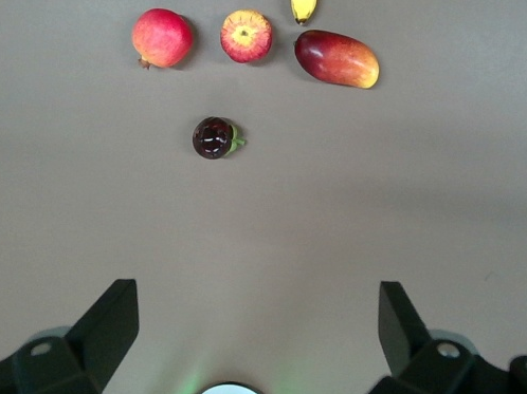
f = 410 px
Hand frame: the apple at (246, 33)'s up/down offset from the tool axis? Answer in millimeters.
180 up

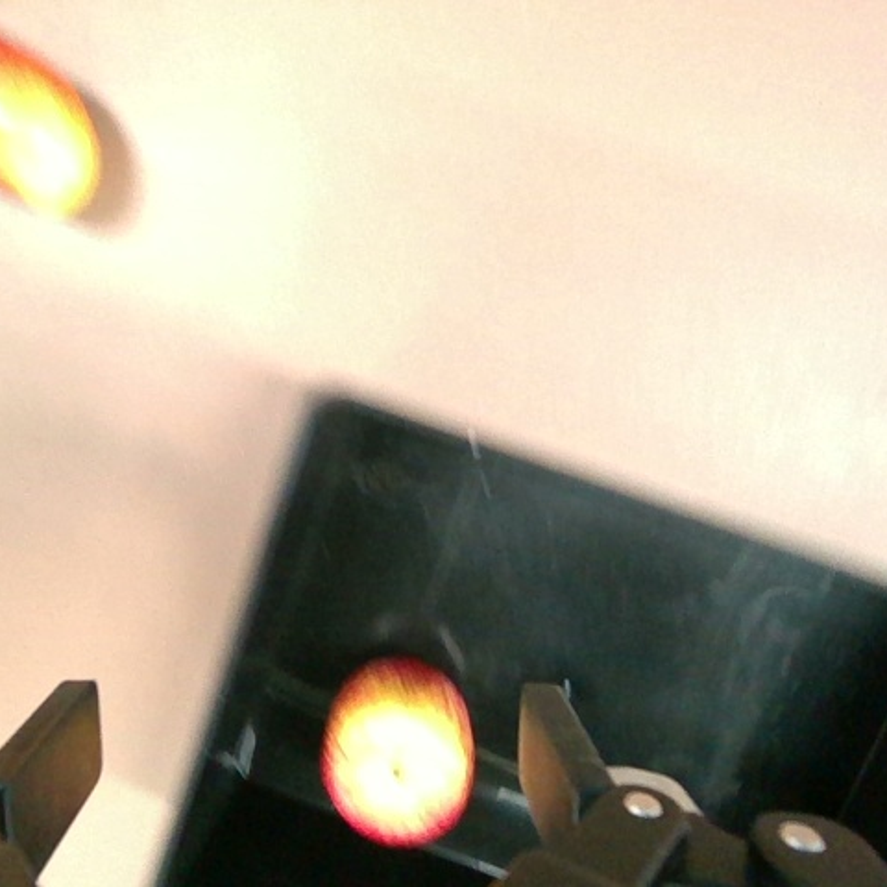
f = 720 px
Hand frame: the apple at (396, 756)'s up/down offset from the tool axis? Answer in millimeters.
83 down

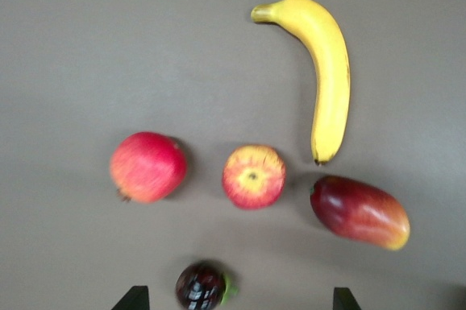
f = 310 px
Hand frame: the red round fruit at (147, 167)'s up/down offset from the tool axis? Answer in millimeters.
68 up

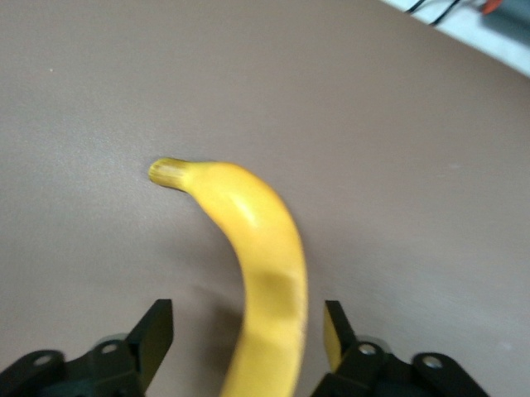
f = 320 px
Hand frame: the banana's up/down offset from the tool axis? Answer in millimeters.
59 up

